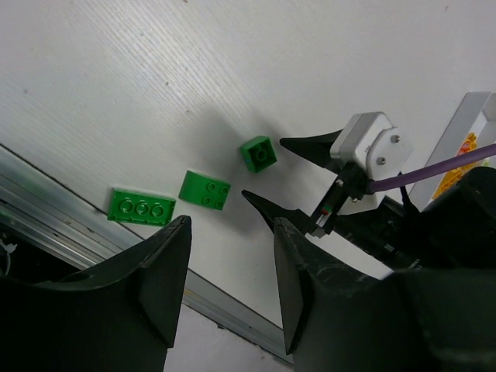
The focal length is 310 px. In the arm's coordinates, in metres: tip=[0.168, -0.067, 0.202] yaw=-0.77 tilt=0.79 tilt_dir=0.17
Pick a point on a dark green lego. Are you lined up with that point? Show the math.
Dark green lego: pixel (205, 191)
Spot straight below the gripper: (142, 160)
Error right in the picture ≈ 0.059 m
Error up in the picture ≈ -0.036 m
Picture right, in the arm's axes = (cos(yaw), sin(yaw)) = (cos(-0.77), sin(-0.77)) = (0.718, -0.696)
Picture up, in the arm's axes = (-sin(yaw), cos(yaw)) = (0.696, 0.718)
Move = error right * picture right + error up * picture up = 0.059 * (0.718, -0.696) + (-0.036) * (0.696, 0.718) = (0.017, -0.067) m
New position = tip + move = (0.168, -0.067) + (0.017, -0.067) = (0.185, -0.134) m
Length of the move = sqrt(0.017^2 + (-0.067)^2) = 0.069 m
Lined up (within 0.02 m)? 0.069 >= 0.02, so no
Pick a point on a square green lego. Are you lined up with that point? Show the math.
Square green lego: pixel (257, 151)
Spot straight below the gripper: (142, 160)
Error right in the picture ≈ 0.122 m
Error up in the picture ≈ 0.004 m
Picture right, in the arm's axes = (cos(yaw), sin(yaw)) = (cos(-0.77), sin(-0.77)) = (0.718, -0.696)
Picture up, in the arm's axes = (-sin(yaw), cos(yaw)) = (0.696, 0.718)
Move = error right * picture right + error up * picture up = 0.122 * (0.718, -0.696) + 0.004 * (0.696, 0.718) = (0.090, -0.082) m
New position = tip + move = (0.168, -0.067) + (0.090, -0.082) = (0.258, -0.149) m
Length of the move = sqrt(0.090^2 + (-0.082)^2) = 0.122 m
Lined up (within 0.02 m)? 0.122 >= 0.02, so no
